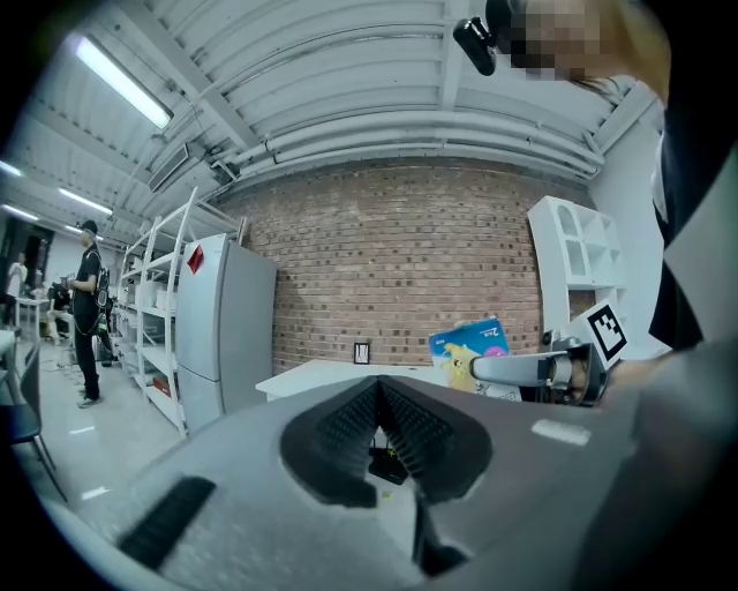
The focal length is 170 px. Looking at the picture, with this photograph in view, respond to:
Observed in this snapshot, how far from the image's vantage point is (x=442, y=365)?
190 millimetres

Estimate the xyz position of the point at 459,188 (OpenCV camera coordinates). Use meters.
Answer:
(0.747, -0.893, 1.297)

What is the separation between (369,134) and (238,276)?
1.518 m

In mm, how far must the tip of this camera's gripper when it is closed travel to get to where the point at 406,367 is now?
1144

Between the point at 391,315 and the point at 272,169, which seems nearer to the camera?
the point at 391,315

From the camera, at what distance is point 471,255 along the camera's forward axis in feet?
3.968

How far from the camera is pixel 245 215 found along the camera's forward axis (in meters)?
1.601

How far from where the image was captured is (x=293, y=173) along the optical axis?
5.188 ft

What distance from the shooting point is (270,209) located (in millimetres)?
1547

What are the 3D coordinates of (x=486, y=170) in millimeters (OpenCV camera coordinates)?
(1070, -1154, 1289)

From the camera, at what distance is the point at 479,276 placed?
1181 millimetres

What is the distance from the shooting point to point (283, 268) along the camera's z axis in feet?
4.653

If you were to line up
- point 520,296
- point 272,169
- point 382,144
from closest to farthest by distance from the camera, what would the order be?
point 520,296 < point 382,144 < point 272,169

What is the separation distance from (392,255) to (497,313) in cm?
90.0

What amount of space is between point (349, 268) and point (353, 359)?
2.257 feet

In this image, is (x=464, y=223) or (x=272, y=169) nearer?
(x=464, y=223)

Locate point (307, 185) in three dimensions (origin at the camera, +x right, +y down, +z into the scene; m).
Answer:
(-0.658, -1.059, 1.520)

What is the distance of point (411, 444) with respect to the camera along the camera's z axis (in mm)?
74

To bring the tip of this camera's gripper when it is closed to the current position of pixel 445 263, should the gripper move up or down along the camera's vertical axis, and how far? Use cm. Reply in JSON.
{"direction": "up", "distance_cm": 25.9}

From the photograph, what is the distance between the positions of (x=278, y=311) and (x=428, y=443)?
1551 millimetres

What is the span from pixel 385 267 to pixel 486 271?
2.506 feet

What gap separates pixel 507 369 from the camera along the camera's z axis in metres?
0.143

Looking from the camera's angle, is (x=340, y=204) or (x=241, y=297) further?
(x=340, y=204)

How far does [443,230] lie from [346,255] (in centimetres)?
78.6

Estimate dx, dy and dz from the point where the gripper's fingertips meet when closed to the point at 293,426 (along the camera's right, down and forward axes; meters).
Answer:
(-0.040, 0.000, -0.054)

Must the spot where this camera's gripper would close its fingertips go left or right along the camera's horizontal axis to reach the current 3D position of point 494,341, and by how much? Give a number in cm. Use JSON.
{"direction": "right", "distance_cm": 13.3}

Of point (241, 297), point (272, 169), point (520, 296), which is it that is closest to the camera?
point (241, 297)
